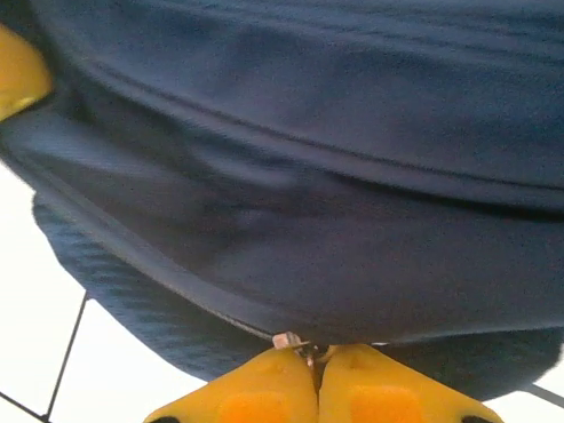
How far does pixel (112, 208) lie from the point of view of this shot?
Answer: Estimated at 12.3 centimetres.
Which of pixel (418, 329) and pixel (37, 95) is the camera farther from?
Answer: Pixel (37, 95), by depth.
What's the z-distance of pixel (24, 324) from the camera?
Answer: The camera is 19.8 centimetres from pixel (24, 324).
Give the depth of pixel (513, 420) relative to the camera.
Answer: Looks like 14.1 centimetres.
